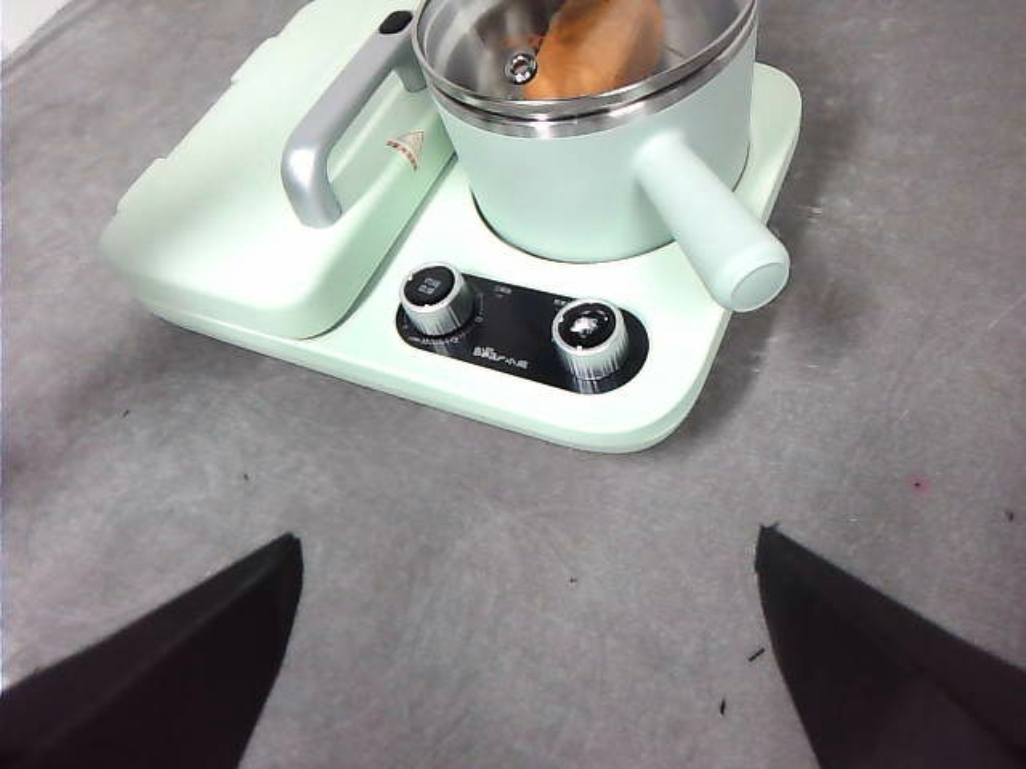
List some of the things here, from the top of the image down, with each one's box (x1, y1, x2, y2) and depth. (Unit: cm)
orange-brown food item: [523, 0, 665, 99]; 33.2 cm
mint green electric cooker: [103, 0, 800, 452]; 39.0 cm
mint green pot: [414, 0, 789, 311]; 32.0 cm

